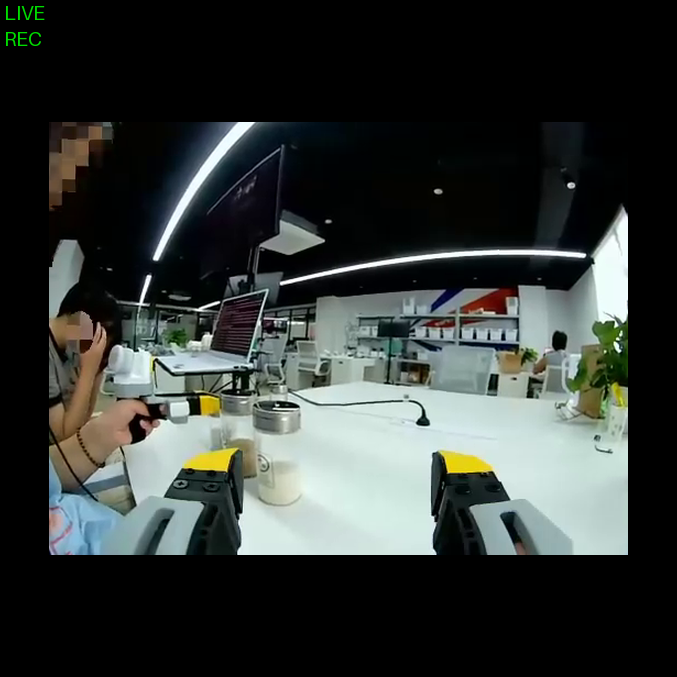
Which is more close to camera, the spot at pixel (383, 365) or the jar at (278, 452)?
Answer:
The jar at (278, 452)
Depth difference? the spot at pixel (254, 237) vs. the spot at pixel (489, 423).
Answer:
0.11 m
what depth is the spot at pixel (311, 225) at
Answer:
3.07 m
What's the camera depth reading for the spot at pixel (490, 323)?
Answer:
4.23 m
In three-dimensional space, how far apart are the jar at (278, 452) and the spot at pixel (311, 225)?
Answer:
3.37 m
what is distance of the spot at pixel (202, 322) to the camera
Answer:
4.64 m
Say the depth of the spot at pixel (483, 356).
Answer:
1.30 m
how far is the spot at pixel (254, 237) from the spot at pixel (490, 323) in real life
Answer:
5.06 m
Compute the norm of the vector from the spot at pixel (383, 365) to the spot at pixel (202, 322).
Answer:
4.10 m
